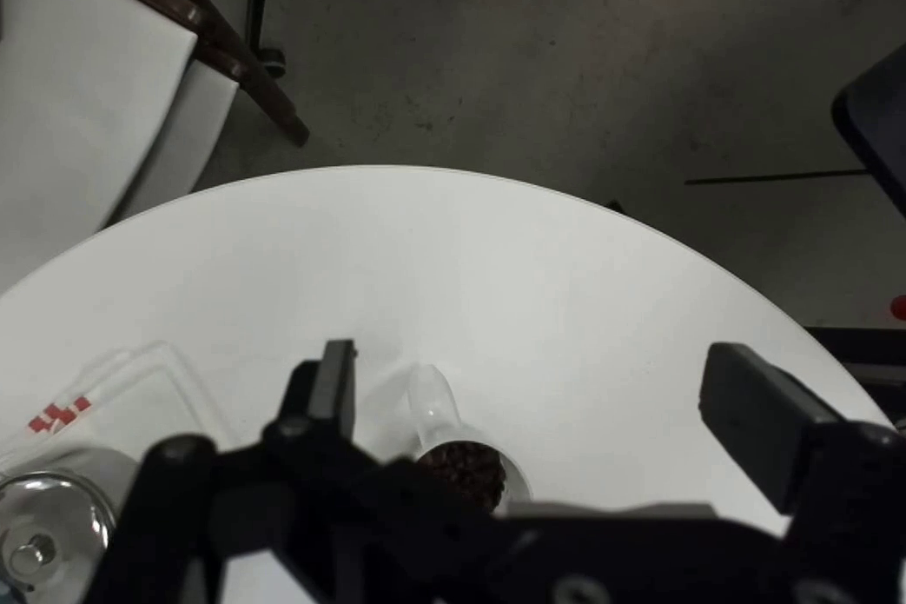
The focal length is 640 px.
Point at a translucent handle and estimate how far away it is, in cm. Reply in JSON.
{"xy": [434, 414], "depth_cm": 45.2}
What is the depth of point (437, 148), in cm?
128.9
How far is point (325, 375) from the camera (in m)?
0.136
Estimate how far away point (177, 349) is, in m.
0.467
